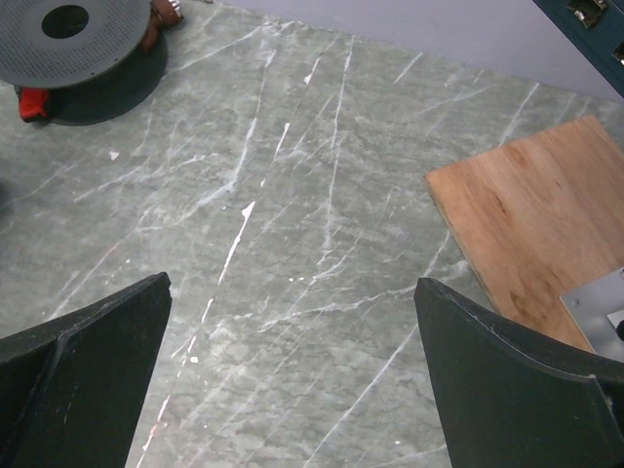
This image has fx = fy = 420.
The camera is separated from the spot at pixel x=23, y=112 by 19.2 in.
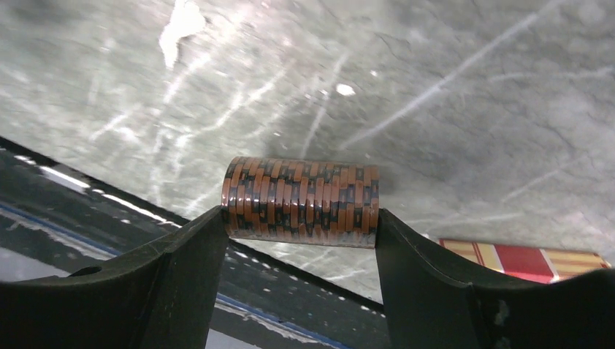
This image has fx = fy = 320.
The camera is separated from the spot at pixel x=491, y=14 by 4.9 in.
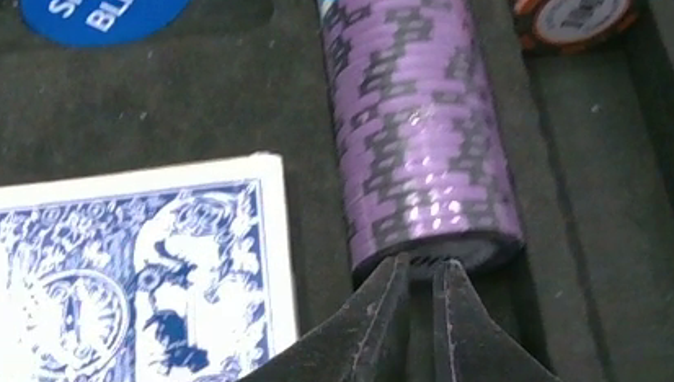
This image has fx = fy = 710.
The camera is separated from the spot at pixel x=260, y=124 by 6.9 in.
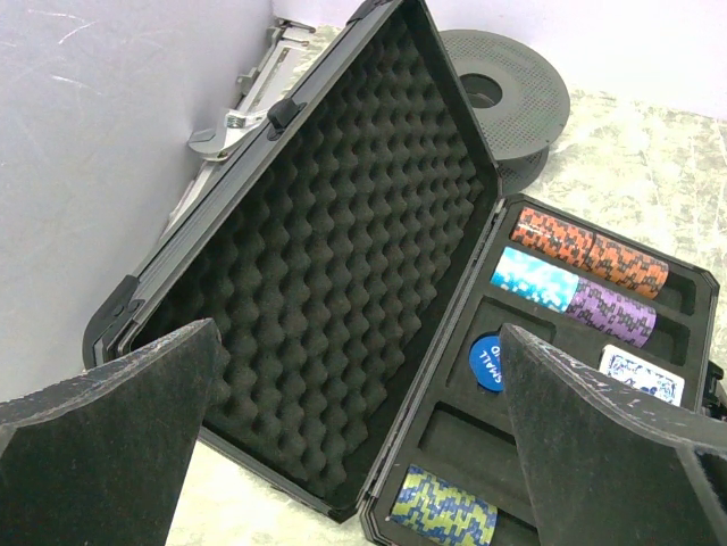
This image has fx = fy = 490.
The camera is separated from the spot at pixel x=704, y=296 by 16.9 in.
